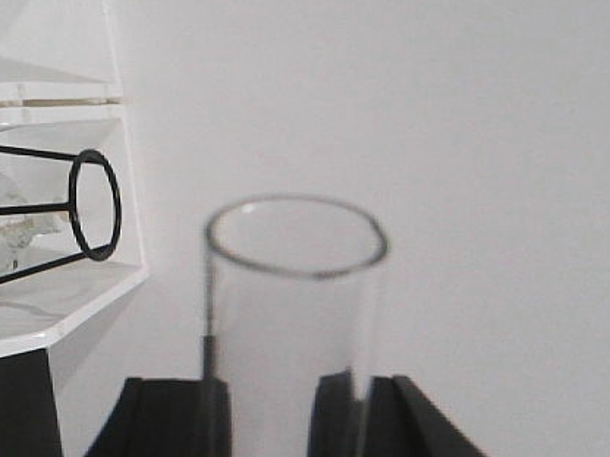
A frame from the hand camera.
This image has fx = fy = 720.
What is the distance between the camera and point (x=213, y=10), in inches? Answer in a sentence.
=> Point (x=213, y=10) has a depth from the camera of 23.7 in.
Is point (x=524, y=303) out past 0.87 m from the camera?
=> No
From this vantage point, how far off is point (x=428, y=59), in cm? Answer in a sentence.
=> Point (x=428, y=59) has a depth from the camera of 59.3 cm.
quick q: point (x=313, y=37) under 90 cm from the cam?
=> Yes
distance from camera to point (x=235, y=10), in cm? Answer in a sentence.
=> The distance from the camera to point (x=235, y=10) is 60.0 cm.
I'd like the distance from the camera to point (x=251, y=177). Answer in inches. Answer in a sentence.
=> The range from the camera to point (x=251, y=177) is 24.6 in.
